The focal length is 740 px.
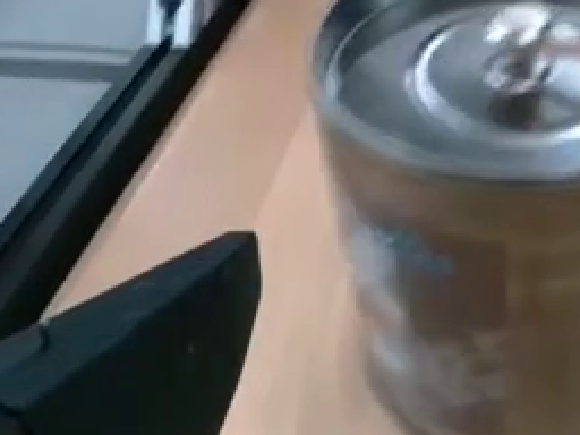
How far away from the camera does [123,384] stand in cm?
7.9

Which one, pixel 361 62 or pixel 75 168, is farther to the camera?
pixel 75 168

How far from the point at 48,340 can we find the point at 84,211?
0.575ft

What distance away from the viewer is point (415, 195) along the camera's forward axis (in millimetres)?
113

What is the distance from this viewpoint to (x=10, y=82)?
5.962 feet

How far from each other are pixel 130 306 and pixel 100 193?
175mm

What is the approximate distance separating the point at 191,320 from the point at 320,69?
2.13 inches

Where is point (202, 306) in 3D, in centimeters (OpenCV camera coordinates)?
(-1.0, 1.0, 9.4)

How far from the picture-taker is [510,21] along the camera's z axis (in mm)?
128

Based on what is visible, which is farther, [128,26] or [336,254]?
[128,26]

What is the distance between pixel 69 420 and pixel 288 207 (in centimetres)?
16.5

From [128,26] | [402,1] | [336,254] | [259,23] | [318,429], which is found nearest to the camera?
[402,1]

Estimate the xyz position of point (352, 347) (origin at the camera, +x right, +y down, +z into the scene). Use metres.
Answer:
(0.017, 0.033, 0.194)

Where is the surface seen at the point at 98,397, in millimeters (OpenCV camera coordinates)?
(-17, 16, 75)

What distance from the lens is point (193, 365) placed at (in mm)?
93

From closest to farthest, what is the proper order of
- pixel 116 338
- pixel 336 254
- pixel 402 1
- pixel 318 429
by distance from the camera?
pixel 116 338
pixel 402 1
pixel 318 429
pixel 336 254

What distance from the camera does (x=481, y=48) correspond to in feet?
0.413

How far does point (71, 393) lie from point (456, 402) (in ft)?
0.312

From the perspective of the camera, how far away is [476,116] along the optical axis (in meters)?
0.118

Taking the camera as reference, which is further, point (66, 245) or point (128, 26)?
point (128, 26)

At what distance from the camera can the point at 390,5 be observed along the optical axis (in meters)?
0.135

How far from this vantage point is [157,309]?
3.33 inches
